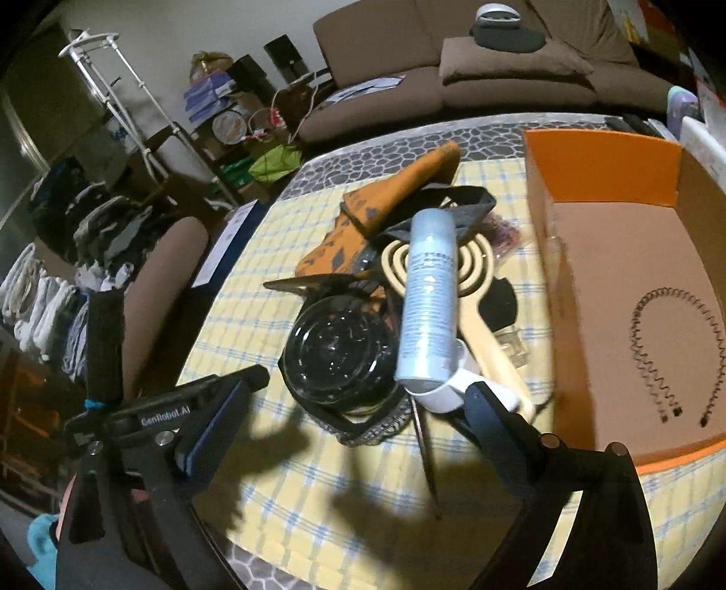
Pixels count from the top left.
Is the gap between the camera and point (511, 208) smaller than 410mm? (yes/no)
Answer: Yes.
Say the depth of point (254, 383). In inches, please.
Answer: 7.2in.
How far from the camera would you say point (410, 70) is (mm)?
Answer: 1026mm.
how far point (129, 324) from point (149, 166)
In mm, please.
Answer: 689mm.
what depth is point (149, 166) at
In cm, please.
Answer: 81.7cm.
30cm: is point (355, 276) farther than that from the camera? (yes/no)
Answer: No.
